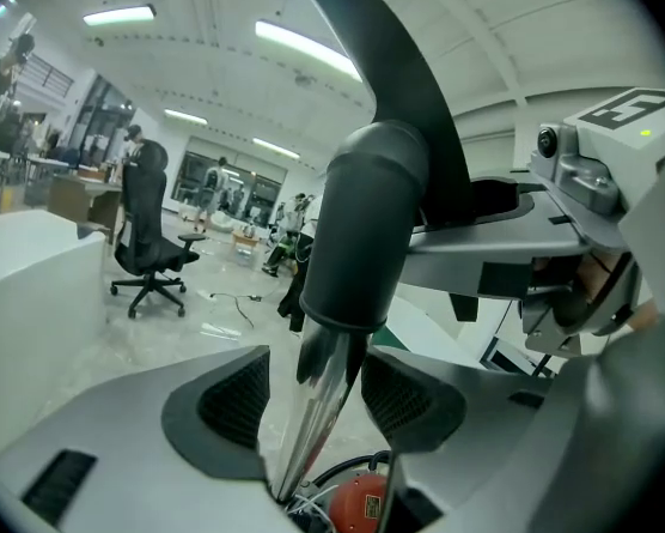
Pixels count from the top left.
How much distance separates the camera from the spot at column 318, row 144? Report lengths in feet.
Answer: 12.6
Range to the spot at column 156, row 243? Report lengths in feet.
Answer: 2.7
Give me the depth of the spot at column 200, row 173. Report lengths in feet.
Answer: 12.1
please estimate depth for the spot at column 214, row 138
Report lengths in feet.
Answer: 11.4
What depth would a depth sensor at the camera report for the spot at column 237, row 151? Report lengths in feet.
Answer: 12.4
